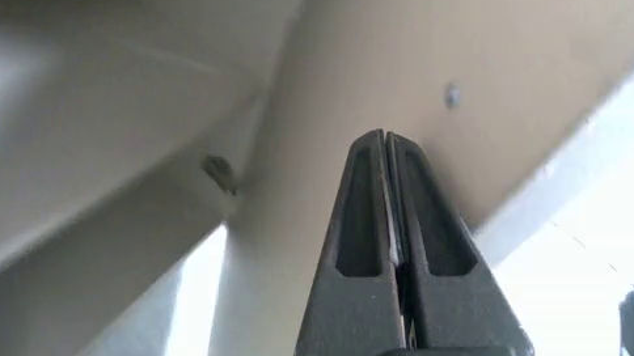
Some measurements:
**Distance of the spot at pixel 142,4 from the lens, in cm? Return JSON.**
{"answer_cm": 54.6}

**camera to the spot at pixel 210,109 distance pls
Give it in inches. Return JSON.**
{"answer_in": 19.5}

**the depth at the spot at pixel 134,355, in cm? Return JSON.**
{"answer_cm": 65.7}

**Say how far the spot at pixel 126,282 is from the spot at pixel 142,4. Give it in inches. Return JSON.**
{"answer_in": 14.6}

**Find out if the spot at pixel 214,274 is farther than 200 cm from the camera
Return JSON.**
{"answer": false}

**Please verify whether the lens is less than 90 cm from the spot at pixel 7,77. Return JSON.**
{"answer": true}

